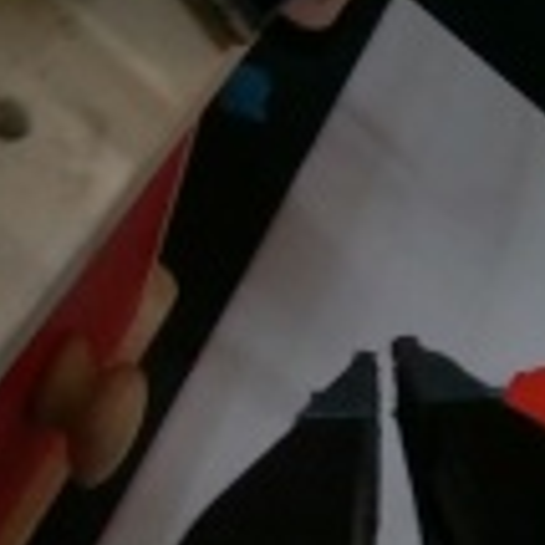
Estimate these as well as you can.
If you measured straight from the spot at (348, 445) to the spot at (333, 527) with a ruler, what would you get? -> approx. 18 millimetres
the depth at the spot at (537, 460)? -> approx. 93 millimetres
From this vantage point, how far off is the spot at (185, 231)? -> approx. 289 millimetres
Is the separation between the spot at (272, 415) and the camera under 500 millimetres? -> yes
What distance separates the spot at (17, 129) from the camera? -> approx. 154 millimetres
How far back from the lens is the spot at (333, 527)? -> approx. 86 millimetres
